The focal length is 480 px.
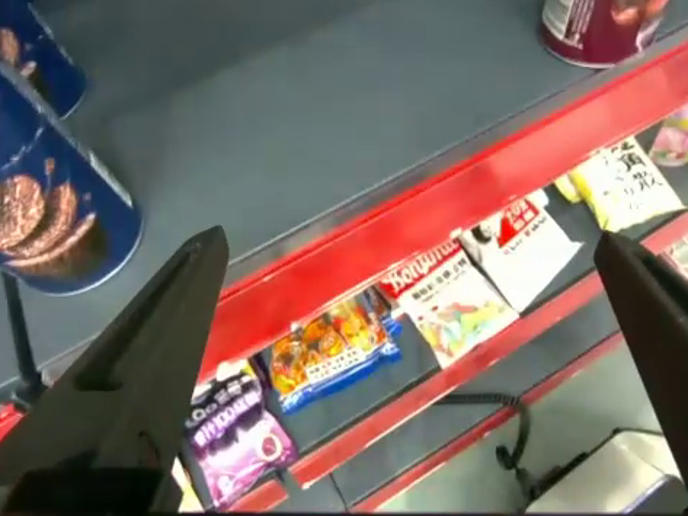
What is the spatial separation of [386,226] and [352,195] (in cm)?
2.3

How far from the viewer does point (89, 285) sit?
0.239 meters

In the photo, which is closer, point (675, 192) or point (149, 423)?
point (149, 423)

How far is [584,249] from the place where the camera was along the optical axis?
0.654 metres

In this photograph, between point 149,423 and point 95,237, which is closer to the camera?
point 149,423

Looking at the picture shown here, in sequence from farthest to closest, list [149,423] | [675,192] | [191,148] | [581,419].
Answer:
[581,419]
[675,192]
[191,148]
[149,423]

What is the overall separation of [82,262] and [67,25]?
23.5 centimetres

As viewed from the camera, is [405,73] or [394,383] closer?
[405,73]

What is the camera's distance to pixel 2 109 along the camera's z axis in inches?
6.99

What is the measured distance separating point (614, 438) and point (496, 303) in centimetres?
41.1

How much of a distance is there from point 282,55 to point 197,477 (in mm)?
491

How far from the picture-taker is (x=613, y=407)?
38.34 inches

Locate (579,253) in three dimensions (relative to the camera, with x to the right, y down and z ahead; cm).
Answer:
(33.3, -0.6, 65.0)

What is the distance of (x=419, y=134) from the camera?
0.256 m

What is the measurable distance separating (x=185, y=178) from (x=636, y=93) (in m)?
0.258

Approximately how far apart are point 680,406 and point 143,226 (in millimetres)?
241

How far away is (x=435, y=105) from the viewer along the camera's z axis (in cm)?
26.5

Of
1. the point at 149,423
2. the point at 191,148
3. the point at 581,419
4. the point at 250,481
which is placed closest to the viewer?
the point at 149,423

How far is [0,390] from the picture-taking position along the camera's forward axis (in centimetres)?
22.2

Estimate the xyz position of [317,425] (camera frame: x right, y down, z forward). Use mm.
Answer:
(-31, 206, 586)

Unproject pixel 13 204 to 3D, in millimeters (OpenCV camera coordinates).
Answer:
(-126, -21, 193)

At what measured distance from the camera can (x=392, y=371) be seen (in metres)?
0.603

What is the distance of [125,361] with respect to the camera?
0.278 ft
